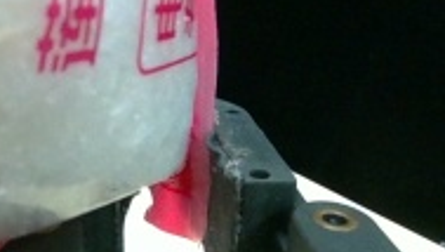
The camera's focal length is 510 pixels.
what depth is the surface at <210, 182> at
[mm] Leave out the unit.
87
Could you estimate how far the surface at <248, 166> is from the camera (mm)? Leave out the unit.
83
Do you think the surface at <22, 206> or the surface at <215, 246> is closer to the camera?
surface at <22, 206>
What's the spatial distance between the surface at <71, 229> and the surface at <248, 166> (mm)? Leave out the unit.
29
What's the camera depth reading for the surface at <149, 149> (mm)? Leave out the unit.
75
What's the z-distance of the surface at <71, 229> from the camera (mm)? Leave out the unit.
67
